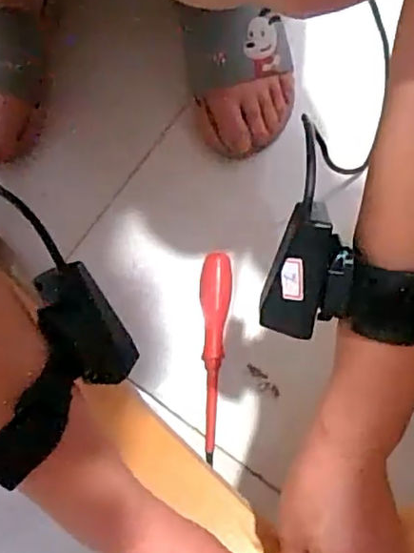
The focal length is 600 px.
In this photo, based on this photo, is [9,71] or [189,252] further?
[189,252]

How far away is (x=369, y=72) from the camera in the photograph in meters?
0.617

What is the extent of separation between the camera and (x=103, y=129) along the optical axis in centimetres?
55.9

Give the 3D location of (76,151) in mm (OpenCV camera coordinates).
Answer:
(-121, -115, 547)

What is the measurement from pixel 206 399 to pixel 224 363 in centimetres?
3.6

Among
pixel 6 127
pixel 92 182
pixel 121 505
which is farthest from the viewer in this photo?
pixel 92 182

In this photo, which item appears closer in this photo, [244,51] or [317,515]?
[317,515]

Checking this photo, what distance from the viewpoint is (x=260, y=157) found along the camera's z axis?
23.42 inches

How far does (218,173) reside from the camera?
0.593m

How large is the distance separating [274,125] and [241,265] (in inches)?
5.37

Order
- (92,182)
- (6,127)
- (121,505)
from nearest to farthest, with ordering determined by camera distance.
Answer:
(121,505) < (6,127) < (92,182)

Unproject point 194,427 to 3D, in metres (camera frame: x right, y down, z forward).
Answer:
(-0.012, 0.135, 0.536)

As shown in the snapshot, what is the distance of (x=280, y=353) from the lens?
547 mm

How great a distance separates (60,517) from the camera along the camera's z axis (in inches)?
11.20

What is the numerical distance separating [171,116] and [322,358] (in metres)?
0.268

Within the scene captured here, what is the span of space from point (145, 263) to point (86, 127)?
13.7 centimetres

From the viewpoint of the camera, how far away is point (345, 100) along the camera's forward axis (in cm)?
61.2

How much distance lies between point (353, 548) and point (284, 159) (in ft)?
1.246

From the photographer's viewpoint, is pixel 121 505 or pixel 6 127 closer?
pixel 121 505

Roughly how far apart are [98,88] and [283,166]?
191mm

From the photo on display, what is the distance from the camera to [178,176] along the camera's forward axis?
0.587 meters

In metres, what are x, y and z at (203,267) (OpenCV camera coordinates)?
(-0.005, -0.008, 0.560)

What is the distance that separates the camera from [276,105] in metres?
0.571
